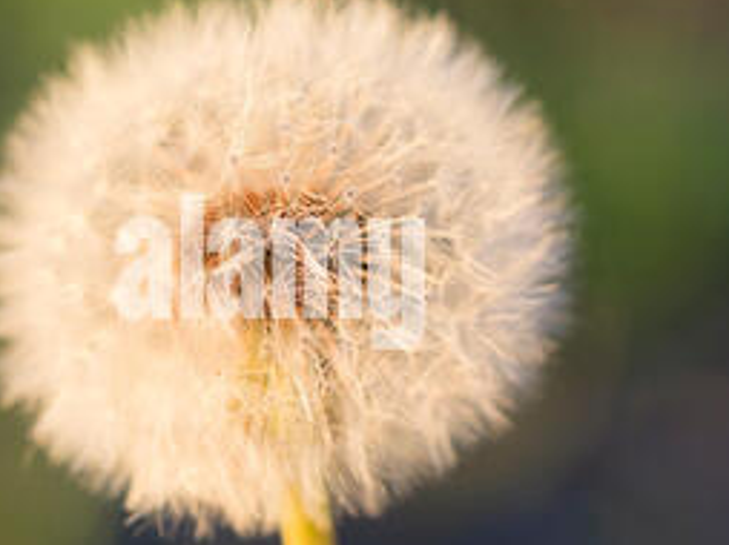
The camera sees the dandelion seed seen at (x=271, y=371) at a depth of 4 inches.
